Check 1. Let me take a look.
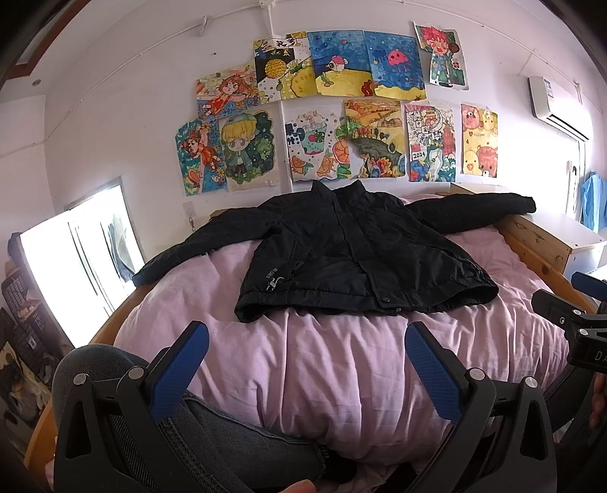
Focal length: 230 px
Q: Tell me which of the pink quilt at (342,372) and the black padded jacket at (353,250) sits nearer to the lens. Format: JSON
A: {"value": "pink quilt"}
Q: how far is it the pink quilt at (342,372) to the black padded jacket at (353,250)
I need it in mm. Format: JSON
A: {"value_mm": 372}
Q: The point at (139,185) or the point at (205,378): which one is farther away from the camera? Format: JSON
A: {"value": "point at (139,185)"}
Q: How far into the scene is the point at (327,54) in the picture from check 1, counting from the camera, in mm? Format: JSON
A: {"value_mm": 730}
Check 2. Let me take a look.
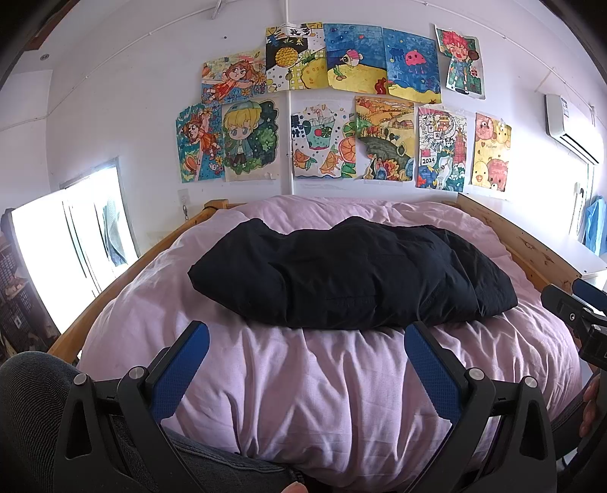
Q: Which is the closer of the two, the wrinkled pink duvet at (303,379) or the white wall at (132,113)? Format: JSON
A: {"value": "wrinkled pink duvet"}
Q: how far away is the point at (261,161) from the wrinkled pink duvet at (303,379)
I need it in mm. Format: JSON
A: {"value_mm": 886}
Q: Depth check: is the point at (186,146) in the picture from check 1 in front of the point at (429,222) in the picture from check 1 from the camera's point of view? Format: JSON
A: {"value": false}
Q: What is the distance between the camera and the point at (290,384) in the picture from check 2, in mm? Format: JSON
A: {"value_mm": 237}
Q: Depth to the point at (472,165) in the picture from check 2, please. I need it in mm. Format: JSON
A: {"value_mm": 844}
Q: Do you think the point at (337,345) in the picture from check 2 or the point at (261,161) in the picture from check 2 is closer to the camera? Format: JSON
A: {"value": "point at (337,345) in the picture from check 2"}
